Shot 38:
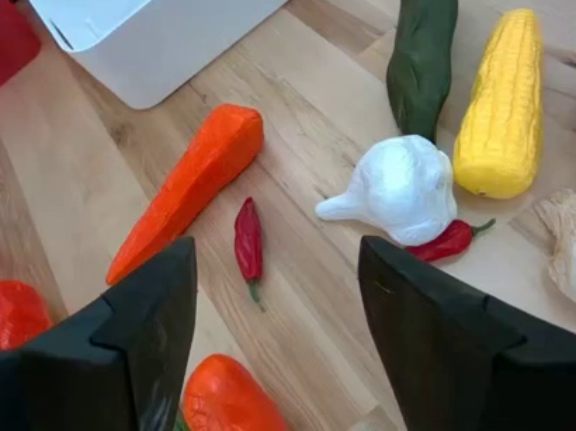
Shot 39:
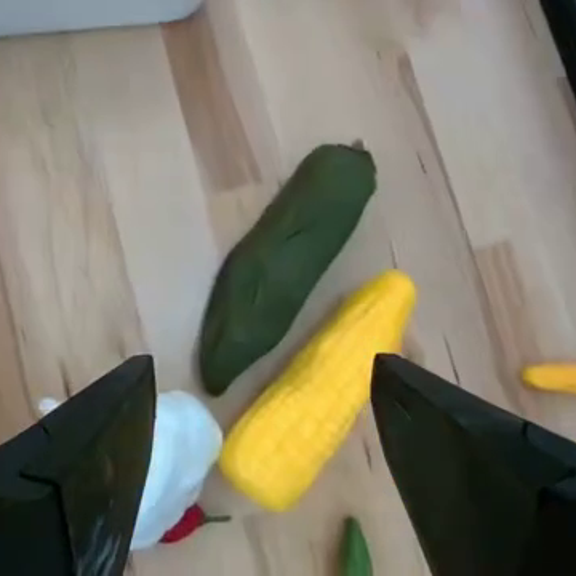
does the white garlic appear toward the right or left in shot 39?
left
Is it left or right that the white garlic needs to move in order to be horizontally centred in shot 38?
left
